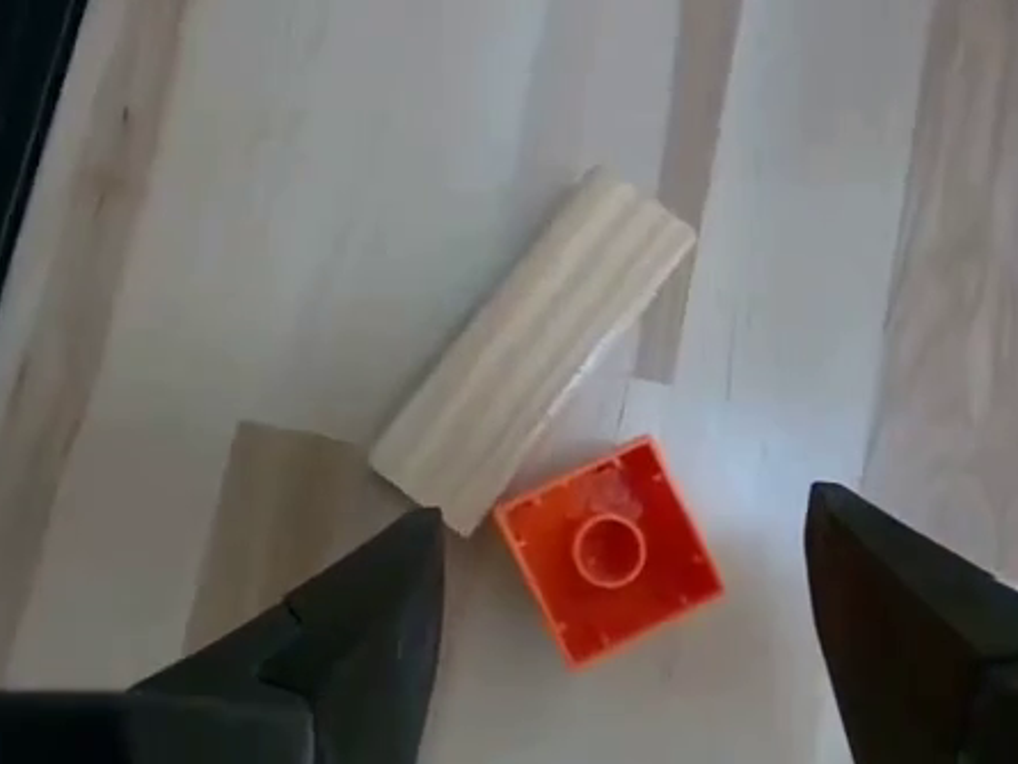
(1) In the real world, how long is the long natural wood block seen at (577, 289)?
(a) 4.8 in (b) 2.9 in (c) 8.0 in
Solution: (b) 2.9 in
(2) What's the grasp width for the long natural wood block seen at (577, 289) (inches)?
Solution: 0.9 in
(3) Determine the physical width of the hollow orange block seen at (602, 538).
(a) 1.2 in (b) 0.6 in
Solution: (a) 1.2 in
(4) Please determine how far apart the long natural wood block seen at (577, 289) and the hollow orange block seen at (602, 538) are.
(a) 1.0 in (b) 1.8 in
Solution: (b) 1.8 in
